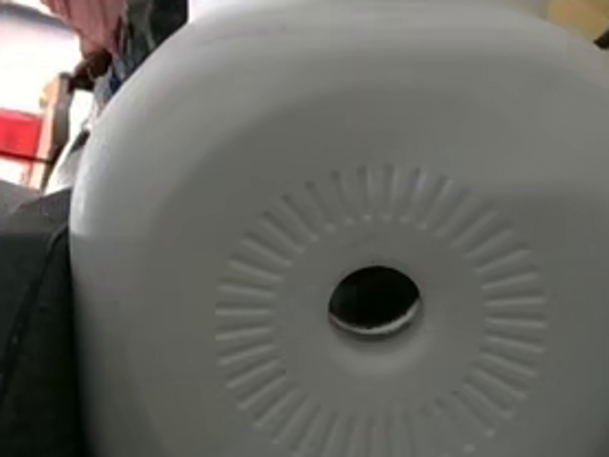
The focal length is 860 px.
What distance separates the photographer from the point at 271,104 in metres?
0.072

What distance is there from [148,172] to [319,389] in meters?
0.026

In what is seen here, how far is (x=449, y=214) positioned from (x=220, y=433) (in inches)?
1.16

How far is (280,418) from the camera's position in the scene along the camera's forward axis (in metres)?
0.082

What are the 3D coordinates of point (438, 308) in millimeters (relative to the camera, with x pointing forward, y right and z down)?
(80, 12, 7)

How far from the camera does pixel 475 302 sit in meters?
0.079

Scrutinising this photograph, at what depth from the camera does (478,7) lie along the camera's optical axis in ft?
0.243

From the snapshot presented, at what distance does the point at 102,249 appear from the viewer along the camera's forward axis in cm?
7.6

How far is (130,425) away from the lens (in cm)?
8.2

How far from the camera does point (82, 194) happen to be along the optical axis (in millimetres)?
77

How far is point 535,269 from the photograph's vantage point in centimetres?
7.7

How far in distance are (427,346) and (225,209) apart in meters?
0.023

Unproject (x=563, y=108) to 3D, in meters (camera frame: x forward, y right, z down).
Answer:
(0.073, 0.022, -0.010)

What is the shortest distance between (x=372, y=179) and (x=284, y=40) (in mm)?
14

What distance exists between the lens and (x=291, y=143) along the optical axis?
73 millimetres

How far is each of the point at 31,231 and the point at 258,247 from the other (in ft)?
0.072

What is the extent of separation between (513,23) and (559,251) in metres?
0.020

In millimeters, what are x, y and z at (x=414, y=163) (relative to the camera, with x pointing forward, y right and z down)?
(74, 9, -5)
